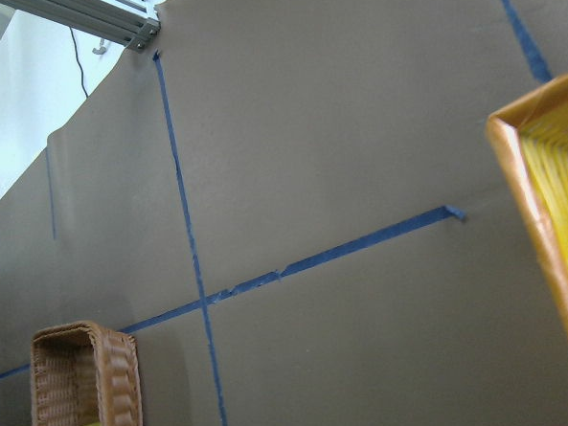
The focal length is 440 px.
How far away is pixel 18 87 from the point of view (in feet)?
4.348

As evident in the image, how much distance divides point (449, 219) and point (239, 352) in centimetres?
26.6

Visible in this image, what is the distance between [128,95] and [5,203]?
0.576 m

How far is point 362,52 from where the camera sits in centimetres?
38.9

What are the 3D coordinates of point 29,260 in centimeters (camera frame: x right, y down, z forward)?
(-52.4, 9.9, 90.4)

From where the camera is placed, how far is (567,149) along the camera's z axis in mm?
253

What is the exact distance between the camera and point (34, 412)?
0.685 metres

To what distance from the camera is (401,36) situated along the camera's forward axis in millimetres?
365

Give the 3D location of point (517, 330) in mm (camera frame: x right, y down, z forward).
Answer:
(156, 79, 300)

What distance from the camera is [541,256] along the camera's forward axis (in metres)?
0.228

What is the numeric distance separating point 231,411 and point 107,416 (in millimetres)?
170

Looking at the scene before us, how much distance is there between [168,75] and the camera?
1.933 ft

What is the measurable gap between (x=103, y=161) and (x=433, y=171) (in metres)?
0.543

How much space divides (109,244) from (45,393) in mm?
262

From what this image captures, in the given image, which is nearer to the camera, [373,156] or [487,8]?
[487,8]

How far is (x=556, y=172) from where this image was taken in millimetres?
246

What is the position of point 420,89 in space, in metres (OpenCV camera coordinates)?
(0.108, -0.098, 0.352)

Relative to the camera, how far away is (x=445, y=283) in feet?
1.090

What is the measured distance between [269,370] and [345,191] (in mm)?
197

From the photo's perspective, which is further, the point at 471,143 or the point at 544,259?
the point at 471,143

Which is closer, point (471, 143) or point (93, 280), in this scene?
point (471, 143)

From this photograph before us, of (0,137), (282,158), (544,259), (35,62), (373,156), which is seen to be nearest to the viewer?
(544,259)

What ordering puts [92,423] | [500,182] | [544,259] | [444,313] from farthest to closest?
[92,423], [444,313], [500,182], [544,259]
